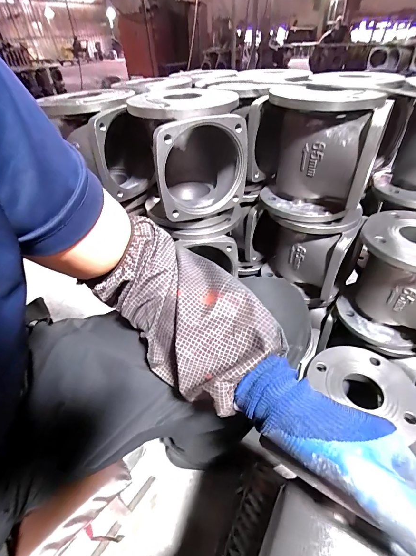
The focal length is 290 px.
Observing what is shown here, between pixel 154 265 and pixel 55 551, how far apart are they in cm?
34.8

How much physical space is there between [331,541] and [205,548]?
411mm

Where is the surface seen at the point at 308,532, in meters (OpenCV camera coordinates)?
(0.074, 0.187, 0.216)

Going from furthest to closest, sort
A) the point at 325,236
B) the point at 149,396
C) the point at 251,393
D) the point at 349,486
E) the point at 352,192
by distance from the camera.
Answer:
the point at 325,236
the point at 352,192
the point at 149,396
the point at 251,393
the point at 349,486

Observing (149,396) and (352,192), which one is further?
(352,192)

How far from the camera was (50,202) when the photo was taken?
19.8cm

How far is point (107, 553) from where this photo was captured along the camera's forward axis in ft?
1.618

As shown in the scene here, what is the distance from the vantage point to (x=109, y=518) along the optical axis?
1.784ft

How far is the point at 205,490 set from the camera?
1.837ft

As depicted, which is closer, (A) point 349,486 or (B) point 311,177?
(A) point 349,486

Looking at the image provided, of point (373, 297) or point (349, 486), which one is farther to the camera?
point (373, 297)

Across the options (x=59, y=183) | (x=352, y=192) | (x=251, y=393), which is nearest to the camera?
(x=59, y=183)

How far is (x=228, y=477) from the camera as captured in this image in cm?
56.5

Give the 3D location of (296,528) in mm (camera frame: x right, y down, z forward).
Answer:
(67, 190, 224)

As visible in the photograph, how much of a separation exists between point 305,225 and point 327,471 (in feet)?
1.380

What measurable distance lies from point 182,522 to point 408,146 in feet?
2.661

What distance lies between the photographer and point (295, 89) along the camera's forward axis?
478 mm

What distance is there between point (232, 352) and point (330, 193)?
1.265 feet

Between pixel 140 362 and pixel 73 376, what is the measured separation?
71 millimetres

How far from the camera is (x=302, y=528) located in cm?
22.1

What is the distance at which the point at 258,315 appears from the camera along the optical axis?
0.243m

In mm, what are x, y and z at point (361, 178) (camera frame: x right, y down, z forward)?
(241, -157, 456)

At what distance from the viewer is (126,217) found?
0.276 meters
